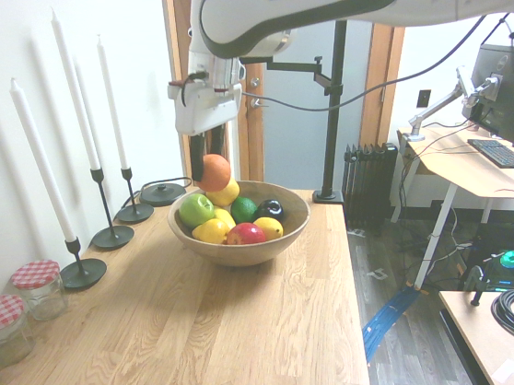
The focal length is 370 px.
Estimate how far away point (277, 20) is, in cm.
44.8
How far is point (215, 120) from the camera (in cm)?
66.6
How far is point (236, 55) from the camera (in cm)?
49.8
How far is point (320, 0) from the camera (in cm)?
42.4
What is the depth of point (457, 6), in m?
0.41
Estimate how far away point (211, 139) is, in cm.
73.3
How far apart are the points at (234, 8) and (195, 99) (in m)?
0.16
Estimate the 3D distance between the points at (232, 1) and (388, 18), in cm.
18.9
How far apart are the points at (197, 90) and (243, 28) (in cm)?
13.9
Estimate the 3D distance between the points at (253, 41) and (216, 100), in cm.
18.9
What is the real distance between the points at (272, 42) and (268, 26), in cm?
7.3
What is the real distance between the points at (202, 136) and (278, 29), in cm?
24.0
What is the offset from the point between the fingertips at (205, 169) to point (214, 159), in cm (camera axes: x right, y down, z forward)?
1.6, -2.3, 1.6
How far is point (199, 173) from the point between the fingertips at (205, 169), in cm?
3.8
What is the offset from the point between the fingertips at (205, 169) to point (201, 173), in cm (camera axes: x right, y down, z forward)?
-0.7, 1.2, -3.6
